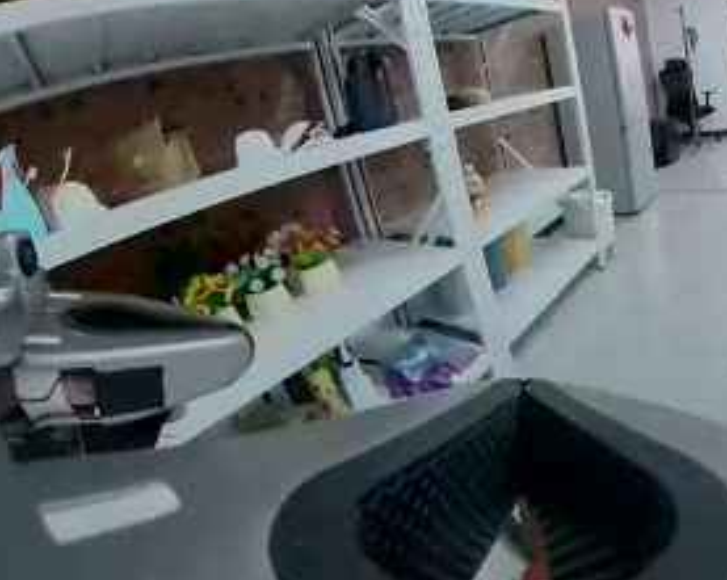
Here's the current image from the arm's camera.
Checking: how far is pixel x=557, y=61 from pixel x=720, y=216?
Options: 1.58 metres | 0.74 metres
1.58 metres
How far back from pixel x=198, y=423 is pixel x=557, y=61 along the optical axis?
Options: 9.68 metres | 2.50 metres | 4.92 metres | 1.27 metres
1.27 metres
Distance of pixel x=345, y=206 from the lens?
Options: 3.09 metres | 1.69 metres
1.69 metres
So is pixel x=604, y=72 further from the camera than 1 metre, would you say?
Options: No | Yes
Yes
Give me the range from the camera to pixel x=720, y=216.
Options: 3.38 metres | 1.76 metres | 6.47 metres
1.76 metres
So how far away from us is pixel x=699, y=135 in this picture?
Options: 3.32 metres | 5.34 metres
3.32 metres
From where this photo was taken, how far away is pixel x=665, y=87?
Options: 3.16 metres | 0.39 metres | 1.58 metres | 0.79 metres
3.16 metres
